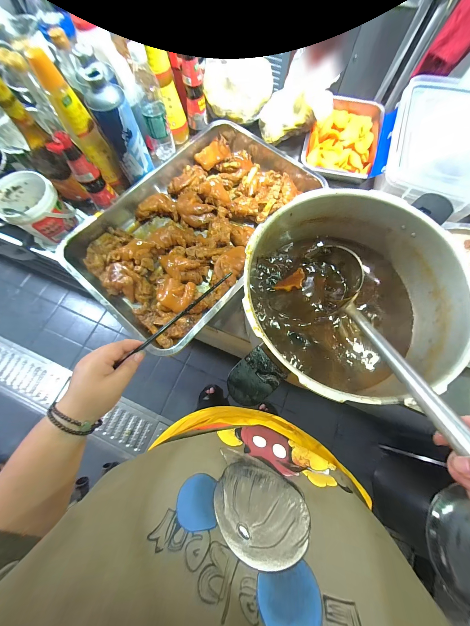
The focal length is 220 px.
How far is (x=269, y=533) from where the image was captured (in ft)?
0.526

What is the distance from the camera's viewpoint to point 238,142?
25.05 inches

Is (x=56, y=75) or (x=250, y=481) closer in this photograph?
(x=250, y=481)

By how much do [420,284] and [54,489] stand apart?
2.017 ft

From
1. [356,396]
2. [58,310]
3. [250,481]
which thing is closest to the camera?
[250,481]

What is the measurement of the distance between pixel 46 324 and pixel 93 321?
25.0cm

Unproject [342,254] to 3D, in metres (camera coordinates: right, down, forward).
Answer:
(0.208, -0.113, 0.419)

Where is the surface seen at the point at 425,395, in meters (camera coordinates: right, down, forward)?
(0.212, 0.092, 0.241)

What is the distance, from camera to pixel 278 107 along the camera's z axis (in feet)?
1.964

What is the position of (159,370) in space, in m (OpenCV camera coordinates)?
(-0.428, 0.324, 1.228)

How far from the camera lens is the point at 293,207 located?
36.5 centimetres

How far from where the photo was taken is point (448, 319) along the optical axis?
1.119 ft

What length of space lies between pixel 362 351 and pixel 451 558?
1.094 metres

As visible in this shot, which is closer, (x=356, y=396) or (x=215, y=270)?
(x=356, y=396)

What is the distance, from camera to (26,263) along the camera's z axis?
1219 millimetres

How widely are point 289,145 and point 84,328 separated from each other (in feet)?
4.614

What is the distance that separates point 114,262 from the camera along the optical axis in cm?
52.2

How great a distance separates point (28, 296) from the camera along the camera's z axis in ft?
4.274

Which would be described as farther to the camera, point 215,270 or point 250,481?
point 215,270

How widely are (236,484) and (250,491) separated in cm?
1.3

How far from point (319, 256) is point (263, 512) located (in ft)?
1.319

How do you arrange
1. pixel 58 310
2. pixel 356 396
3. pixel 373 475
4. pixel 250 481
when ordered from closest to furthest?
1. pixel 250 481
2. pixel 356 396
3. pixel 373 475
4. pixel 58 310

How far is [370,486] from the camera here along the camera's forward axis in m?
1.105
